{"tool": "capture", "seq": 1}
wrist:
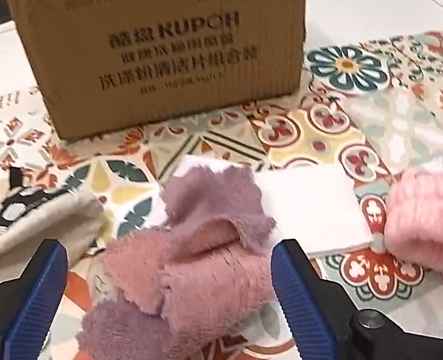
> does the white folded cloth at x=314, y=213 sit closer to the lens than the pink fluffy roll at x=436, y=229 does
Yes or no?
No
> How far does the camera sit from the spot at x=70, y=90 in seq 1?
28 centimetres
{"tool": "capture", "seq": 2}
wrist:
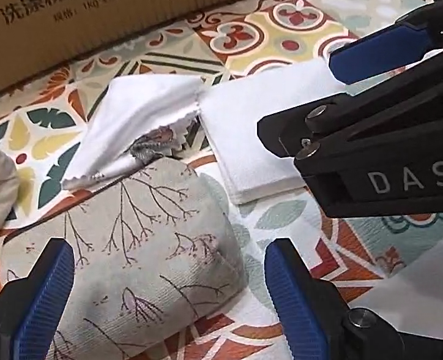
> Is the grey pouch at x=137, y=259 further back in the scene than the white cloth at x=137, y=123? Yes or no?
No
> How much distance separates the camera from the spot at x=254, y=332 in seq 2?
14 centimetres
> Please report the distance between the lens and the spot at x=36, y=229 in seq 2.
16 centimetres
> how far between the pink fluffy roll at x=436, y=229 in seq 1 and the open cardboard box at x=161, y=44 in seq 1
24 centimetres
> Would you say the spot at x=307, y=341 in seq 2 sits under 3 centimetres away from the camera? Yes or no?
No
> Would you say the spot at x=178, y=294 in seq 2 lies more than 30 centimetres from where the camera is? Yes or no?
No
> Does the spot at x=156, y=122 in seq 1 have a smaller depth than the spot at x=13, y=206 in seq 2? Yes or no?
No
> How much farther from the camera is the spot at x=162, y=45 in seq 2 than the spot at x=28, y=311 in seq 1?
17 centimetres
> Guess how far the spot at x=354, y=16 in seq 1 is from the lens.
47 centimetres
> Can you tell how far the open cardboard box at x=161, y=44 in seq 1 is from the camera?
28 centimetres
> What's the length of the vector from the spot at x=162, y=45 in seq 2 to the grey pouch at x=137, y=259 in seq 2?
17 centimetres
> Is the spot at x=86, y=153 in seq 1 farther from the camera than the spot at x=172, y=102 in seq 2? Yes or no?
Yes
